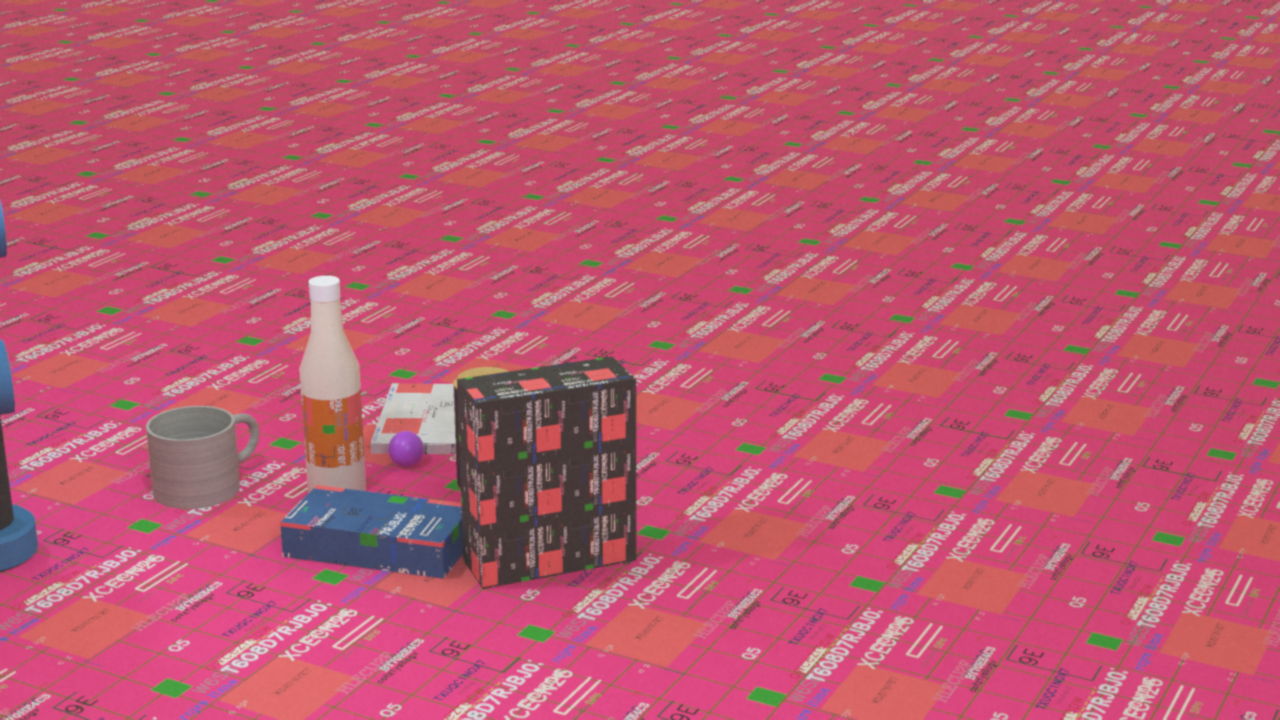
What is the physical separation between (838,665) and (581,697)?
9.04 inches

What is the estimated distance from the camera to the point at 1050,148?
3.272 meters

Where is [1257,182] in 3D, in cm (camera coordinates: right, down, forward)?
(96.1, -27.6, 309.3)

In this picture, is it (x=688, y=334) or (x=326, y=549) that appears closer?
(x=326, y=549)

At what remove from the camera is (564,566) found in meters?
1.891

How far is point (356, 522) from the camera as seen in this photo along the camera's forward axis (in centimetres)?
190.9

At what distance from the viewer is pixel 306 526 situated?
190.5 cm

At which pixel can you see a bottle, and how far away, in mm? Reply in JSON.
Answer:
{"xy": [331, 395], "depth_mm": 1993}

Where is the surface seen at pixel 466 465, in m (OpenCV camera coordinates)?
(-0.162, 0.099, 1.858)

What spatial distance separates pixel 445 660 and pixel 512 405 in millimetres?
238

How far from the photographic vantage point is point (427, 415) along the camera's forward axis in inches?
87.24

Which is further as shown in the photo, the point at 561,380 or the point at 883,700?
the point at 561,380

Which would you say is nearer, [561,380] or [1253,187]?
[561,380]

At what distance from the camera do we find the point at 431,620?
5.944 ft

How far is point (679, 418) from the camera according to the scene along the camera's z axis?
2.239 m

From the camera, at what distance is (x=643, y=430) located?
7.245 feet

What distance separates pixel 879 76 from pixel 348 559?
2091 millimetres

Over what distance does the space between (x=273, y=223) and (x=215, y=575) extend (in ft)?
3.581
